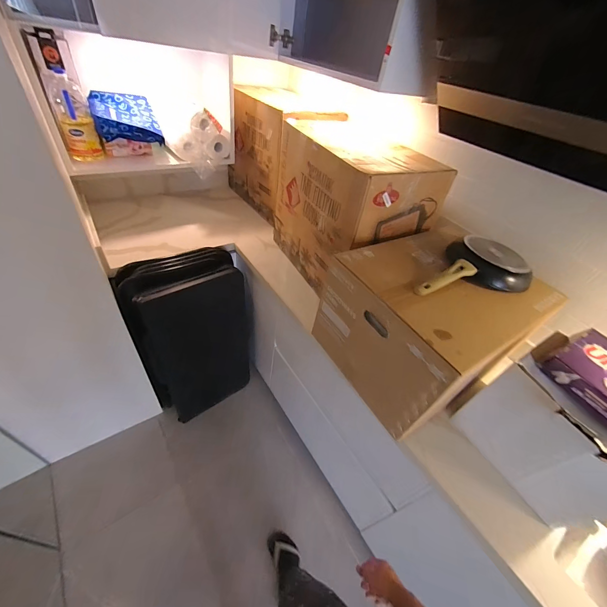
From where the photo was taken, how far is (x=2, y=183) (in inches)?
26.30

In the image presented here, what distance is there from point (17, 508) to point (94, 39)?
173.7 centimetres

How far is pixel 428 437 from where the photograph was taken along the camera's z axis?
767 mm

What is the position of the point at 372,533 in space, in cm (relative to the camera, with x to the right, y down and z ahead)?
(28.3, 94.7, 116.4)

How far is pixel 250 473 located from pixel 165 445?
42.4cm

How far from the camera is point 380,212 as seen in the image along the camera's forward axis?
2.738 ft

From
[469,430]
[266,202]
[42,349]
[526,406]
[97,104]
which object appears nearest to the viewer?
[526,406]

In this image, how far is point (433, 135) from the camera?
3.585ft

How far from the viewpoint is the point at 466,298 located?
0.701 metres

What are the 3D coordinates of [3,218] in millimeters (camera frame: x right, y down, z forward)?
(-730, -207, 686)

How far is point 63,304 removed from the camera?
91.1 cm

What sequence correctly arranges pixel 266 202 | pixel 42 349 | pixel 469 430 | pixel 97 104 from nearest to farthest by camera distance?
pixel 469 430 → pixel 42 349 → pixel 97 104 → pixel 266 202

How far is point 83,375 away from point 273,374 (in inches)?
32.20

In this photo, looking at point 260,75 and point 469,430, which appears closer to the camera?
point 469,430

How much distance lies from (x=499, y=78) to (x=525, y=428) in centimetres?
121.5

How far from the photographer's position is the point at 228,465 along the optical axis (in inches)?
53.05

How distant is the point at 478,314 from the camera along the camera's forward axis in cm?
68.3

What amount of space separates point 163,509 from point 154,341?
0.691m

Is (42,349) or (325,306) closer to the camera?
(325,306)

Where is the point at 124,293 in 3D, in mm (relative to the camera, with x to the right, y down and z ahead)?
(-668, -36, 1052)

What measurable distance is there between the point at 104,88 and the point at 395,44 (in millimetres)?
1110

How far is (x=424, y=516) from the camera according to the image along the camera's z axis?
1074 mm
